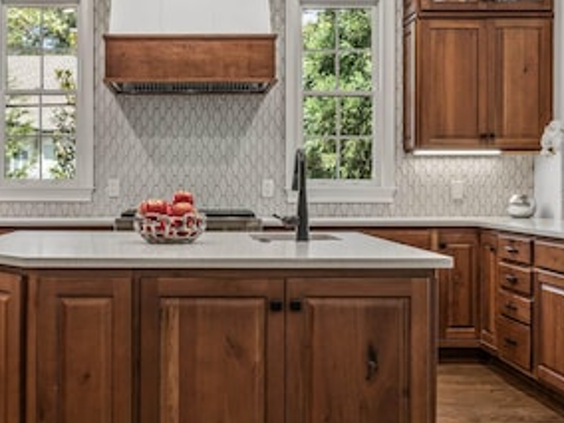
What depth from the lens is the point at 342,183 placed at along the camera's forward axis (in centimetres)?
571

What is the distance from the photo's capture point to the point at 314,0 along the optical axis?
5618mm

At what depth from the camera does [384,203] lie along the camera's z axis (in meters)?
5.71

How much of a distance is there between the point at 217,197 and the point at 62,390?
3319 mm

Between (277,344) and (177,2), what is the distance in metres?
3.20

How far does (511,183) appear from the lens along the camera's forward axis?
5778mm

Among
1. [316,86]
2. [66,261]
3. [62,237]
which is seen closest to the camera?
[66,261]

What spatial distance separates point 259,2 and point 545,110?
204cm

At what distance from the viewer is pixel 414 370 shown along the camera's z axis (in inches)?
96.4

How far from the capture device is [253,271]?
2399 millimetres

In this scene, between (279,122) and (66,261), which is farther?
(279,122)

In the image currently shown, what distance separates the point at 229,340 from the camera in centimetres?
239

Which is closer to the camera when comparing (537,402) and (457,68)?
(537,402)

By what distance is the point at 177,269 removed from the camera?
2.37m

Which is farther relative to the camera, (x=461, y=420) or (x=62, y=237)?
(x=461, y=420)

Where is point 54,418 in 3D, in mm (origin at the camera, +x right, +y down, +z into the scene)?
(-691, 626, 2329)

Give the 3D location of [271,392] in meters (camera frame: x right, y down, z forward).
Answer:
(-0.04, 0.55, 2.41)

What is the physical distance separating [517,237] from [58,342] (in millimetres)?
3164

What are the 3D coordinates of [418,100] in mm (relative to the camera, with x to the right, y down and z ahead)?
(904, -752, 5382)

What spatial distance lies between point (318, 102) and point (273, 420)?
363 cm

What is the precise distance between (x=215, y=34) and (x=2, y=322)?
2915 mm

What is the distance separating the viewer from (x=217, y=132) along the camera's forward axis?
18.3 feet

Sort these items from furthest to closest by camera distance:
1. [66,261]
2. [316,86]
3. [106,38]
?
1. [316,86]
2. [106,38]
3. [66,261]
